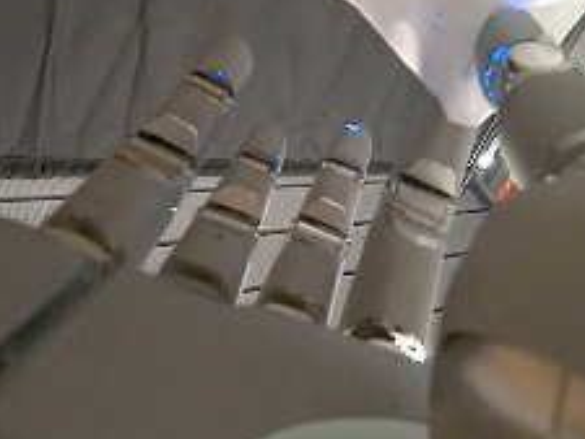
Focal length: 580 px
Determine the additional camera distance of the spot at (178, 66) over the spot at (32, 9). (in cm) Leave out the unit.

11

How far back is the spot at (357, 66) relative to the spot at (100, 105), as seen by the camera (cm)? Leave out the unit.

12

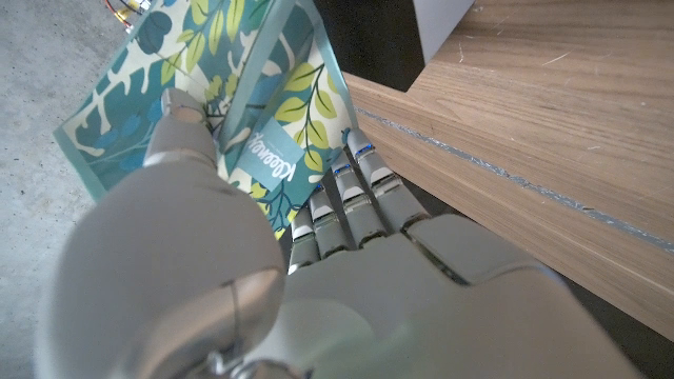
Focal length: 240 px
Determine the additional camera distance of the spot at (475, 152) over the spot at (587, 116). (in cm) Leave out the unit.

15

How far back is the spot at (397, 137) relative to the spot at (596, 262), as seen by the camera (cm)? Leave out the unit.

15

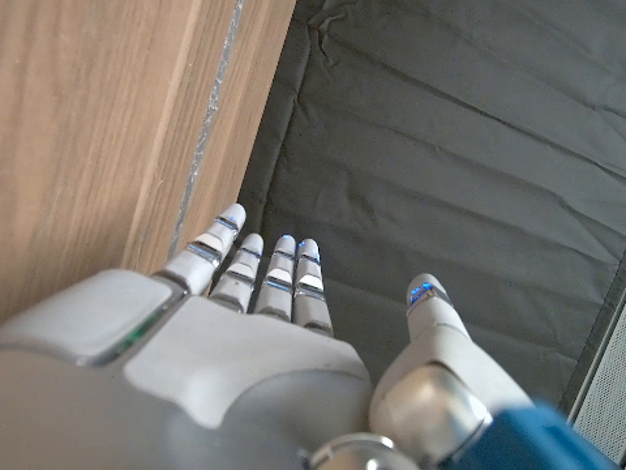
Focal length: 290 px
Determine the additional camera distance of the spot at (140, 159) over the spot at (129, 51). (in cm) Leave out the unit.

4

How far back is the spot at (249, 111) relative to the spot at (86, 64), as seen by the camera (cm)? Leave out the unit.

31

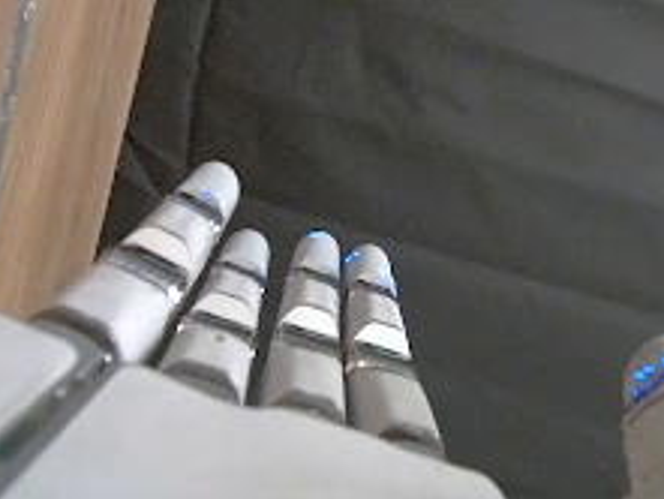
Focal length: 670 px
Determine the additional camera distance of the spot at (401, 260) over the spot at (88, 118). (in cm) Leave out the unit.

13

